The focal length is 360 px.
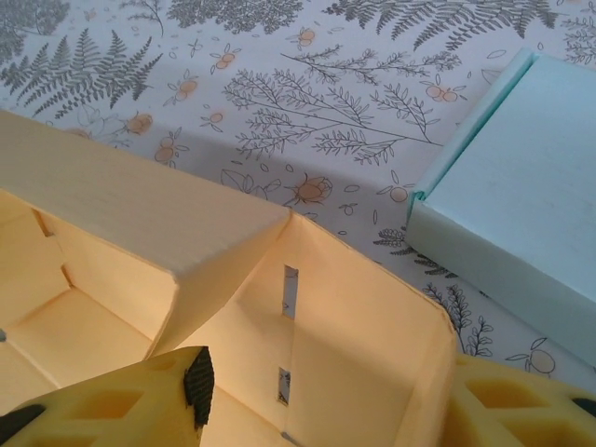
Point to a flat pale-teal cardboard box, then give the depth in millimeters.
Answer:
[521, 185], 143 millimeters

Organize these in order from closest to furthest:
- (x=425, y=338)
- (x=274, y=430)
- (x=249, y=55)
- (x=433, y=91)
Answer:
(x=425, y=338) < (x=274, y=430) < (x=433, y=91) < (x=249, y=55)

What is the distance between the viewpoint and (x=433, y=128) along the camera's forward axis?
0.213 m

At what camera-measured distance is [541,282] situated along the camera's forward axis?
5.18 inches

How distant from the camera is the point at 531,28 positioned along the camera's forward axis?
0.771 ft

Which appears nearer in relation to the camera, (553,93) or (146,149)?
(553,93)

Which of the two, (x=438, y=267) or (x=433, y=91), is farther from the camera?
(x=433, y=91)

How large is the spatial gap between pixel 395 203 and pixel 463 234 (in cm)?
5.6

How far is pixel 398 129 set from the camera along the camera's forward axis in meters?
0.217

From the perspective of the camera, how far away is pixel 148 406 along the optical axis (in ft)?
0.205

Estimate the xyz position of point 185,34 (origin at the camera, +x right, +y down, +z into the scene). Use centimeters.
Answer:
(-9.3, -15.3, 29.3)

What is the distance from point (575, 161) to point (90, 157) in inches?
7.11

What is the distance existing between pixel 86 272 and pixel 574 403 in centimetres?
19.4

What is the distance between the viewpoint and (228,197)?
0.098 meters

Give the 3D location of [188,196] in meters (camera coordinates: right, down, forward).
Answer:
(-0.030, -0.007, 0.096)

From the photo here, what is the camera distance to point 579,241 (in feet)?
0.424

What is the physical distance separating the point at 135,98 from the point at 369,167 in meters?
0.184

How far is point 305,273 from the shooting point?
9.7 cm
